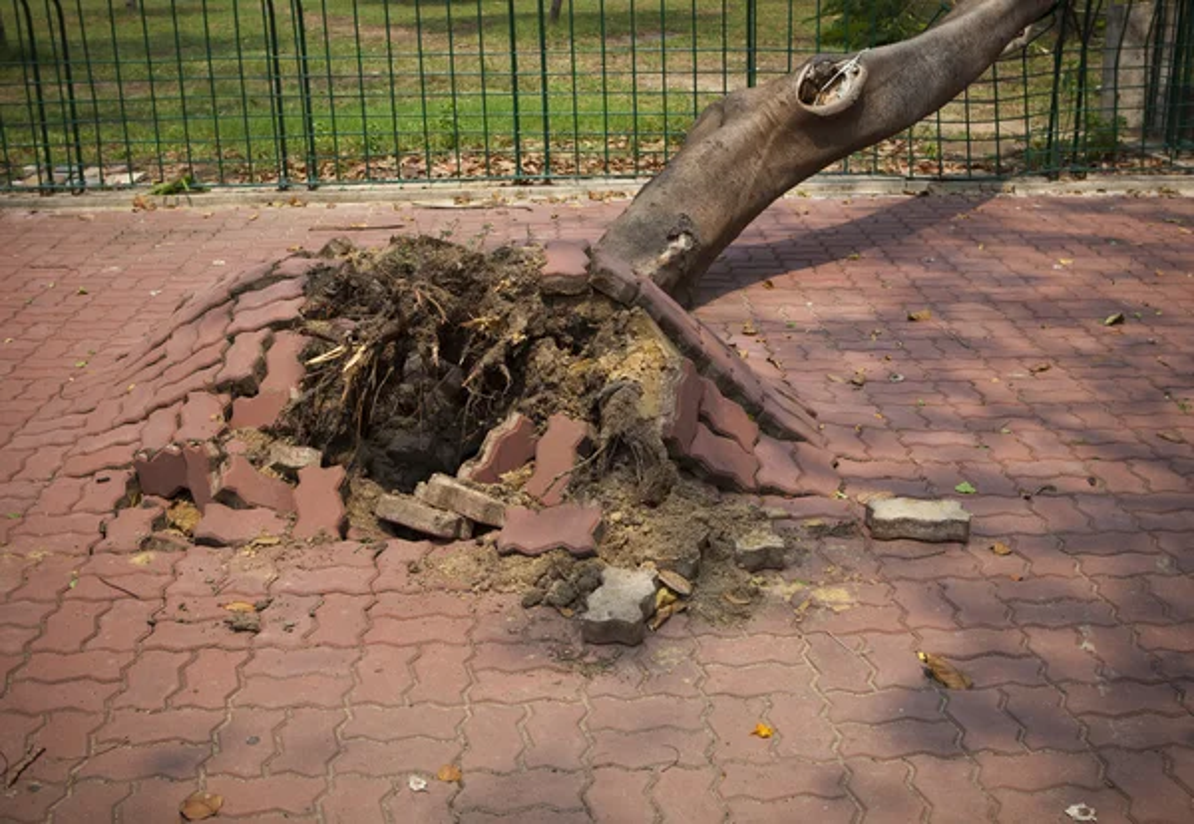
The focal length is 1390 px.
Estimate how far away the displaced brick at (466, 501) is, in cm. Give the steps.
Opposite edges: (417, 485), (505, 518)
True size ≈ 34.0 cm
Apparent size = √((505 - 417)² + (518 - 485)²) = 94 px
Distance = focal length · true size / apparent size = 1390 · 34.0 / 94 = 502.8 cm
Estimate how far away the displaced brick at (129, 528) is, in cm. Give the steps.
Opposite edges: (95, 550), (163, 506)
True size ≈ 29.8 cm
Apparent size = √((163 - 95)² + (550 - 506)²) = 81 px
Distance = focal length · true size / apparent size = 1390 · 29.8 / 81 = 511.4 cm
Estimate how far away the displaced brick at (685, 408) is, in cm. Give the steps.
Opposite edges: (688, 359), (676, 458)
True size ≈ 38.0 cm
Apparent size = √((688 - 676)² + (458 - 359)²) = 100 px
Distance = focal length · true size / apparent size = 1390 · 38.0 / 100 = 528.2 cm
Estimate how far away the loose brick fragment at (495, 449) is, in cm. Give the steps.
Opposite edges: (460, 480), (531, 420)
True size ≈ 35.2 cm
Apparent size = √((531 - 460)² + (480 - 420)²) = 93 px
Distance = focal length · true size / apparent size = 1390 · 35.2 / 93 = 526.1 cm
